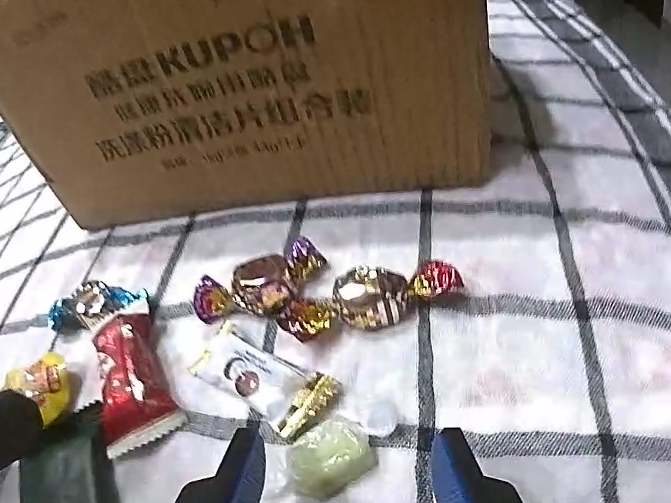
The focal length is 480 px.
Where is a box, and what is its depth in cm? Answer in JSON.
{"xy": [270, 37], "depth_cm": 15.4}
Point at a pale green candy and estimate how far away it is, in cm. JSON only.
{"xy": [333, 454], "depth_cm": 14.6}
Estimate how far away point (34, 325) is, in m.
0.22
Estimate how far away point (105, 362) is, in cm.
17.0
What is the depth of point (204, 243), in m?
0.23
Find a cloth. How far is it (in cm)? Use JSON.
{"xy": [620, 364], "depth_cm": 14.7}
